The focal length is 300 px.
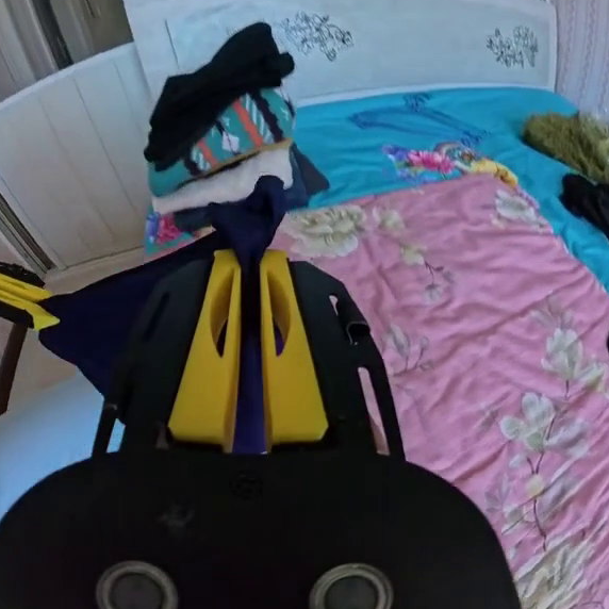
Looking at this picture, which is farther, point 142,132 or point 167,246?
point 142,132

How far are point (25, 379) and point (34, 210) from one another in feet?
3.033

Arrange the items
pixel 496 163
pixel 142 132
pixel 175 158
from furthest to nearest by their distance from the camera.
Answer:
1. pixel 142 132
2. pixel 496 163
3. pixel 175 158

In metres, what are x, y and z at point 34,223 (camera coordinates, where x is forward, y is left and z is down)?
(1.113, 1.420, -0.381)

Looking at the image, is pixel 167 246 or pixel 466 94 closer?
pixel 167 246

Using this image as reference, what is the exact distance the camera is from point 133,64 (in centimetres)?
73.8

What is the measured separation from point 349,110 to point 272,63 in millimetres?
638

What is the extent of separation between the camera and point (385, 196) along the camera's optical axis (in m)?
0.696

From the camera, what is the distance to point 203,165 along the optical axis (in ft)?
1.798

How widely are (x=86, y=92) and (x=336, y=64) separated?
0.994 metres

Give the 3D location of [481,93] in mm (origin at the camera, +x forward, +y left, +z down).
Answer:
(1013, -852, -878)

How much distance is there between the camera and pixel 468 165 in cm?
74.9

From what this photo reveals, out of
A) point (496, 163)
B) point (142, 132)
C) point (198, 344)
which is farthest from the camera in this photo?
point (142, 132)

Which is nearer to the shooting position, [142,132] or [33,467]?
[33,467]

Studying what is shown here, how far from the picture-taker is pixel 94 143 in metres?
0.930

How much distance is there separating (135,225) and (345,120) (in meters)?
1.142

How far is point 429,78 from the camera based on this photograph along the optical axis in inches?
38.35

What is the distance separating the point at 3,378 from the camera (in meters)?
1.066

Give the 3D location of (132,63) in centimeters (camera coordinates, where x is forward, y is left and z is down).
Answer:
(73.3, 60.8, -87.7)

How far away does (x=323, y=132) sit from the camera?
878mm

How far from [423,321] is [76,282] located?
1.810m

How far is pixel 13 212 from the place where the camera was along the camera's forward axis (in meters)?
1.027

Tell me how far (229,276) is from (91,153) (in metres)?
1.390
